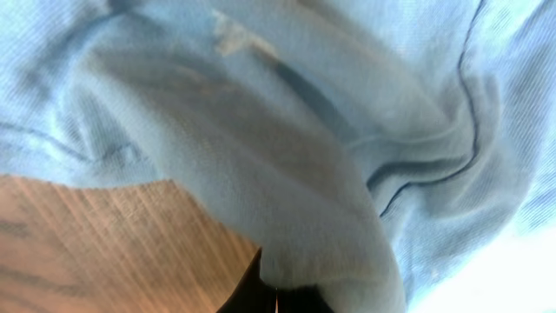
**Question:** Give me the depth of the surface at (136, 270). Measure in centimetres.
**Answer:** about 10.7 centimetres

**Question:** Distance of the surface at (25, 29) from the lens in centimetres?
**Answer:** about 7.7 centimetres

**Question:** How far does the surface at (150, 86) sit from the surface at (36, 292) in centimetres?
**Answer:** about 9.3 centimetres

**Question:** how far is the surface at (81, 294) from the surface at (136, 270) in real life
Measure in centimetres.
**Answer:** about 2.5 centimetres

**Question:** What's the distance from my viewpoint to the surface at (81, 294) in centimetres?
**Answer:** about 10.8 centimetres

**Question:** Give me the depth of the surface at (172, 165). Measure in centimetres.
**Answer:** about 8.9 centimetres

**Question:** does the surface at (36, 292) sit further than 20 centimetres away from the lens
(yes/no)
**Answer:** no

